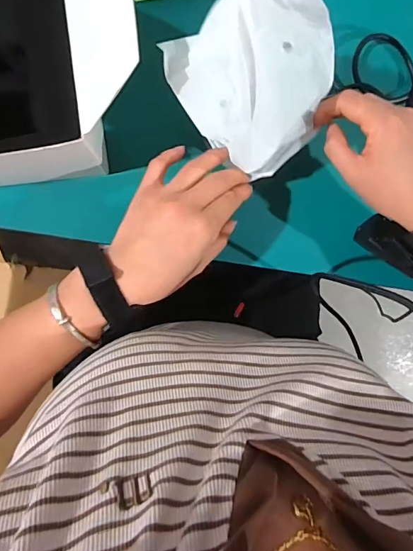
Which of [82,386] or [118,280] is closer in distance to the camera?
[82,386]

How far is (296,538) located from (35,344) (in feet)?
0.743

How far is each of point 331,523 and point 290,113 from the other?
26.5 cm

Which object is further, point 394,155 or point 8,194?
point 8,194

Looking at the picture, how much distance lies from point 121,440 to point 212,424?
54mm

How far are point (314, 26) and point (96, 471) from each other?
0.993 ft

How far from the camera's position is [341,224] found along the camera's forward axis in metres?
0.444

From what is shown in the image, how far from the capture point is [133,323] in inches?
21.36

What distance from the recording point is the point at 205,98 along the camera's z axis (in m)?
0.291

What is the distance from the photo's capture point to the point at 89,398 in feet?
0.879

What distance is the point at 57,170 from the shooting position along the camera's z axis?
1.235ft

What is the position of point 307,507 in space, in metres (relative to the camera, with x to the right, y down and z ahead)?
(0.053, 0.121, 0.219)

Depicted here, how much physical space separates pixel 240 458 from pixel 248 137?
233mm

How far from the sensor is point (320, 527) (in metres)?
0.211

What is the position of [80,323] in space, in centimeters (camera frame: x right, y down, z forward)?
(-9.6, 3.6, 32.3)

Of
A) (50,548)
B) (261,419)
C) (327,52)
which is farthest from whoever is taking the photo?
(327,52)

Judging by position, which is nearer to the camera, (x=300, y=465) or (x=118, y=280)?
(x=300, y=465)

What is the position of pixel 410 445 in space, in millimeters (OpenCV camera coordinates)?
(136, 113, 274)

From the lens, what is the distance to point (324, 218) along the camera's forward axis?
44.6cm

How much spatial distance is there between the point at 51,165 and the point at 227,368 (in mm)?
235

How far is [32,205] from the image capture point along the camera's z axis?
1.523 ft

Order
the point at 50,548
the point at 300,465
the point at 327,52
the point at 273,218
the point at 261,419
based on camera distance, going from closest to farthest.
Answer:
the point at 50,548
the point at 300,465
the point at 261,419
the point at 327,52
the point at 273,218

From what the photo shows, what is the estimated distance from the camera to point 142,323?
0.546 meters
